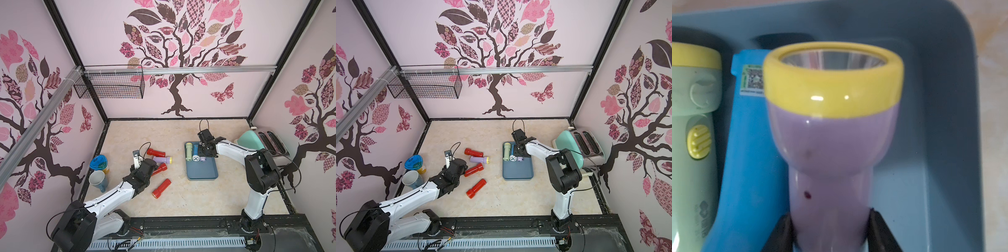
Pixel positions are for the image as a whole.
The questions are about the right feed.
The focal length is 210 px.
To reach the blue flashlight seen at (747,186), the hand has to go left.
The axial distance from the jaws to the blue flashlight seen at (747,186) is 8 millimetres.
